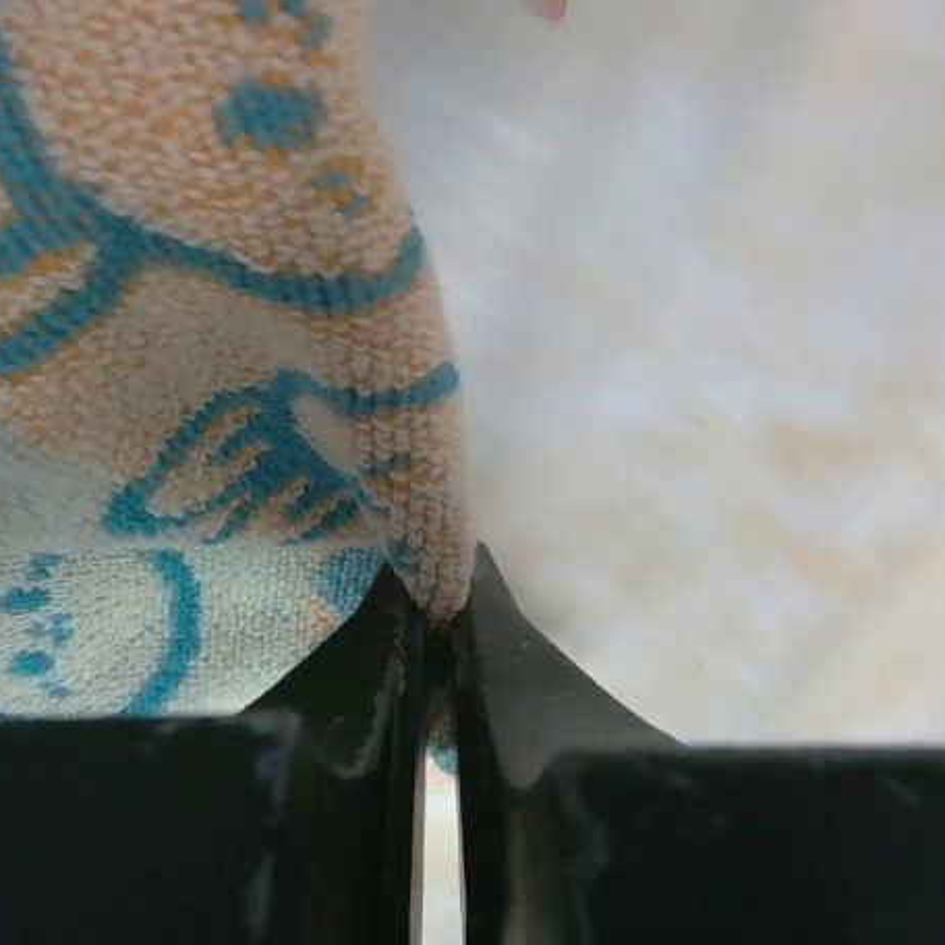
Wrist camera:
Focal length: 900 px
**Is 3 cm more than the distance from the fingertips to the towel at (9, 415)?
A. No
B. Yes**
A. No

